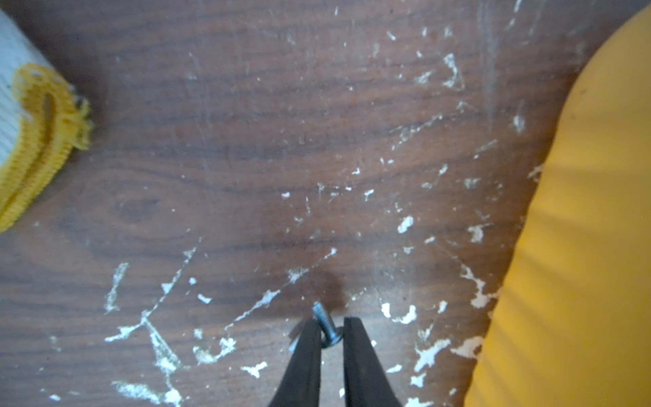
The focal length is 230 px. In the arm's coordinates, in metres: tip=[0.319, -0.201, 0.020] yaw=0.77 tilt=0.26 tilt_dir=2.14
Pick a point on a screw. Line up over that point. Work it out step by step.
Screw: pixel (333, 332)
Going straight down, the gripper lands at: (328, 330)
Gap right in the image ≈ 0.002 m
Gap up in the image ≈ -0.002 m
Image right, in the arm's axes = (cos(yaw), sin(yaw)) = (cos(0.77), sin(0.77)) = (0.718, 0.696)
Image up, in the arm's axes = (-sin(yaw), cos(yaw)) = (-0.696, 0.718)
Move = gap right × image right + gap up × image up = 0.002 × (0.718, 0.696) + (-0.002) × (-0.696, 0.718) = (0.003, 0.000) m
New position = tip + move = (0.319, -0.201) + (0.003, 0.000) = (0.322, -0.201) m
Distance to move = √(0.003² + 0.000²) = 0.003 m
Already lined up (within 0.02 m)? 0.003 < 0.02, so yes
